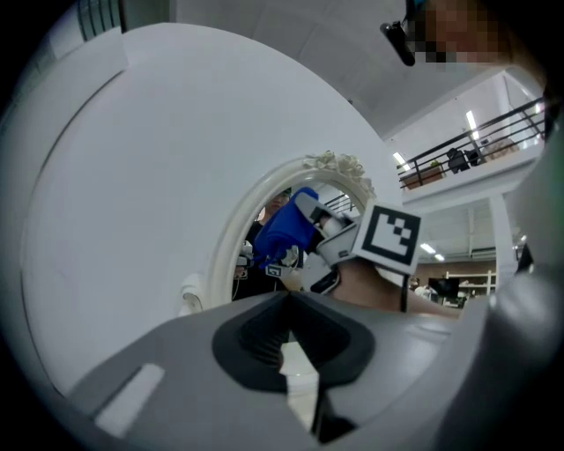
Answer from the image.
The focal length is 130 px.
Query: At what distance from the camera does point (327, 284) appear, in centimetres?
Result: 15.7 cm.
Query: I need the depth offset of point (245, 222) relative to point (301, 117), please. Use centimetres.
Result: -14.2 cm.
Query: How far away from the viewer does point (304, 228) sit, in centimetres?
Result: 20.5 cm.
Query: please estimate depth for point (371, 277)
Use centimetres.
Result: 13.2 cm.
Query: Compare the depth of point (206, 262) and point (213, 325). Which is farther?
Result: Point (206, 262).
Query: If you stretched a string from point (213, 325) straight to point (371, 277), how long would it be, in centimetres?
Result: 15.6 cm.
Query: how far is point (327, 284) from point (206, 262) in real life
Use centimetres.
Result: 20.7 cm.
